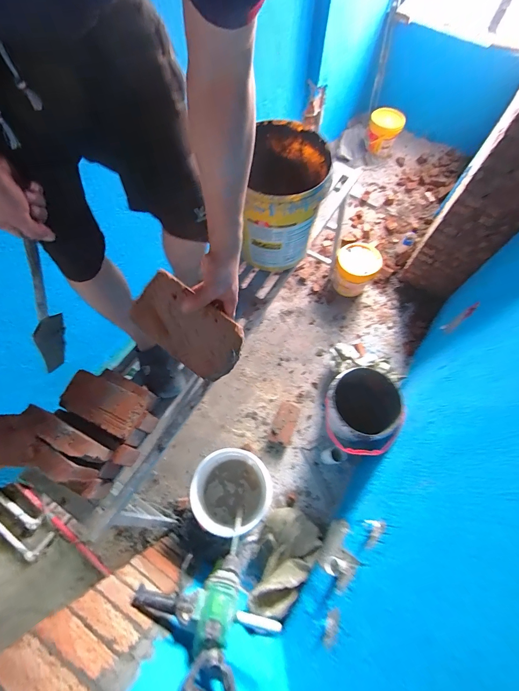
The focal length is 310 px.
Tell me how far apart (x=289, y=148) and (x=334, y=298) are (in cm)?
110.2

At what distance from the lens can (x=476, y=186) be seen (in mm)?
1201

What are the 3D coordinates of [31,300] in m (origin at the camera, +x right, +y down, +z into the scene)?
(-0.798, -0.157, 1.076)

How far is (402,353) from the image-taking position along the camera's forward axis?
70.95 inches

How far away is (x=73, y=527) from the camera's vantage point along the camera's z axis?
4.641 feet

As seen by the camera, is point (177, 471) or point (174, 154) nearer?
point (174, 154)

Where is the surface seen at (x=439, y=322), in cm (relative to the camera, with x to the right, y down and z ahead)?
(95.3, -12.1, 162.2)

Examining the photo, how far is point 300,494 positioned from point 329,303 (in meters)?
1.121

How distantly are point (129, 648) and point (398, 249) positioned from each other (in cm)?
222.3

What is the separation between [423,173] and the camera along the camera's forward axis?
2237 millimetres

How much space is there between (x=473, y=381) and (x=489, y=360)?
95 millimetres

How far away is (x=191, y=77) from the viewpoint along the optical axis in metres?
0.368

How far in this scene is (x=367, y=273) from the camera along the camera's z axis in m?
1.805

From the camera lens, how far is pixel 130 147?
53.6cm

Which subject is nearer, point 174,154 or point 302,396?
point 174,154

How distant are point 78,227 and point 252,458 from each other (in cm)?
103.5

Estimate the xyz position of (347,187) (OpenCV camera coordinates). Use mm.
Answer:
(373, -667, 1294)

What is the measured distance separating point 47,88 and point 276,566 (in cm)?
159.7

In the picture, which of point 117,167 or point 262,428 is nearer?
point 117,167

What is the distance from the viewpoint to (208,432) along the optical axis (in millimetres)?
1632

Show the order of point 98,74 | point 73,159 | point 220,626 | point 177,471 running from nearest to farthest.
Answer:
point 98,74 < point 73,159 < point 220,626 < point 177,471

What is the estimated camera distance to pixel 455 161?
223.9 cm

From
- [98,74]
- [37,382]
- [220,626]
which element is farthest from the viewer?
[37,382]
